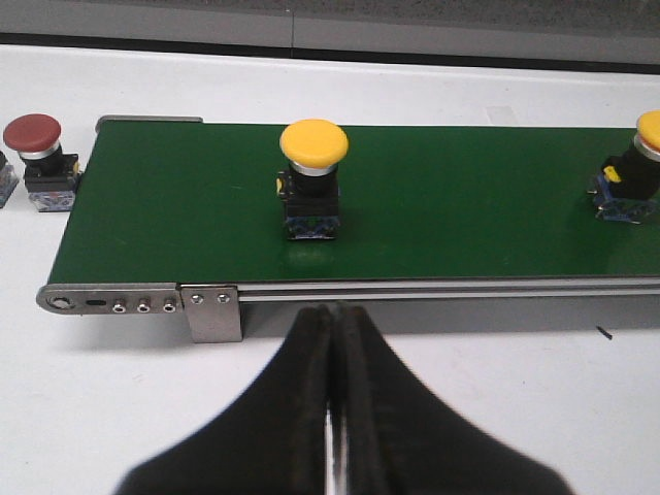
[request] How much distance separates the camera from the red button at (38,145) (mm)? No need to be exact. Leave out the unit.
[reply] 364
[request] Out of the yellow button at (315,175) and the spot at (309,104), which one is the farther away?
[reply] spot at (309,104)
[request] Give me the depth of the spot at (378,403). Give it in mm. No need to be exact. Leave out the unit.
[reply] 76
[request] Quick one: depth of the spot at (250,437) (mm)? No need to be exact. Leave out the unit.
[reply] 67
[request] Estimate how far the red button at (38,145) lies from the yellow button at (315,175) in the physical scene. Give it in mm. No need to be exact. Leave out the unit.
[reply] 215
